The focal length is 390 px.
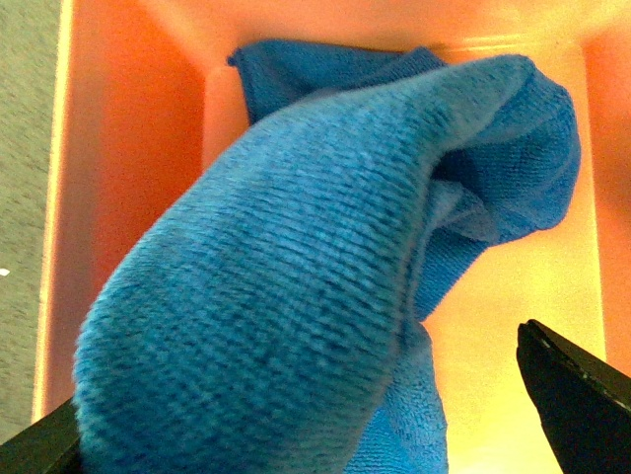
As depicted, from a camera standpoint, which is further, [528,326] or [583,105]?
[583,105]

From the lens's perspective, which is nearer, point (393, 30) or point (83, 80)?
point (83, 80)

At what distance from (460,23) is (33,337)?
31.9cm

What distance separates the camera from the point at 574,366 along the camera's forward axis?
79 millimetres

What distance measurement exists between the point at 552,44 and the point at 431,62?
0.066 metres

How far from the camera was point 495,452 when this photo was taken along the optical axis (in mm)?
204

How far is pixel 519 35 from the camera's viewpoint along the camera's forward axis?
0.208m

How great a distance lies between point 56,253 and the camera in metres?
0.151

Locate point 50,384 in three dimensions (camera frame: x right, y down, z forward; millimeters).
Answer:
(-98, 53, 144)

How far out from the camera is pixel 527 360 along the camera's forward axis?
0.096m

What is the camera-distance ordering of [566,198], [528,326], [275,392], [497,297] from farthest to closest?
[497,297]
[566,198]
[528,326]
[275,392]

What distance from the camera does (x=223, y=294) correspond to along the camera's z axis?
0.069m

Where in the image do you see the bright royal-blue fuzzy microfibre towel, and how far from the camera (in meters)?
(297,297), 0.068 meters

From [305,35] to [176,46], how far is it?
0.072m

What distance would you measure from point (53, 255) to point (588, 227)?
0.825 ft

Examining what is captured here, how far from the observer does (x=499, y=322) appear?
21.1 cm

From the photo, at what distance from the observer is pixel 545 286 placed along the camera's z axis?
208 mm

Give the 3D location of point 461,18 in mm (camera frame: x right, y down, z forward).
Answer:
(74, -113, 197)
